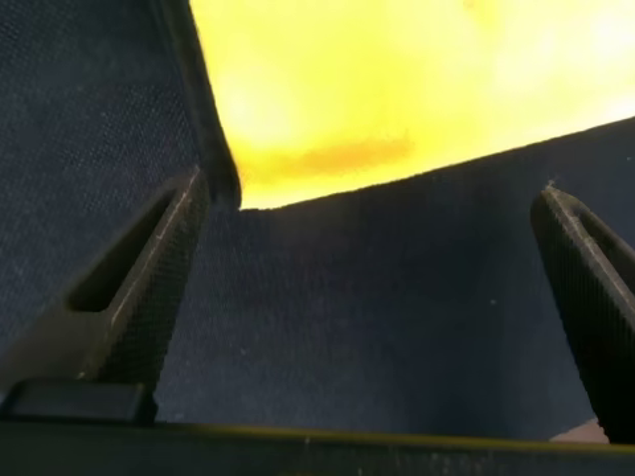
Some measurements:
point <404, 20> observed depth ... 0.161 metres
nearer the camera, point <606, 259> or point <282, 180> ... Point <606, 259>
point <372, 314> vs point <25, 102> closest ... Point <25, 102>
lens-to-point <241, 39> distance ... 0.154 metres
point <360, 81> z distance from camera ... 0.165 metres
